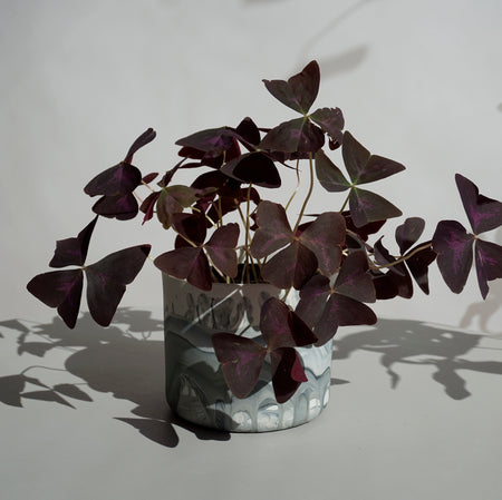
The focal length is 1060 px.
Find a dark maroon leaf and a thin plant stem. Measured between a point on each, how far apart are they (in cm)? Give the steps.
Dark maroon leaf: at (112, 281), depth ≈ 89.3 cm
Thin plant stem: at (308, 194), depth ≈ 95.9 cm
Gap across the image ≈ 18.5 cm
Depth gap = 95.9 − 89.3 = 6.6 cm
Straight-line distance = √(gap across the image² + depth gap²) = √(18.5² + 6.6²) = 19.6 cm
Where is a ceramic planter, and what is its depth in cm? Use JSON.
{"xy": [203, 363], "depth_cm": 92.9}
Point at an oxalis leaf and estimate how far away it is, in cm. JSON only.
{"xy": [96, 275], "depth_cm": 89.8}
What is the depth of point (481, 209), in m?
0.931
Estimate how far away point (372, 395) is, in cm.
107.2
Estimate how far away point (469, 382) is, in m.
1.132
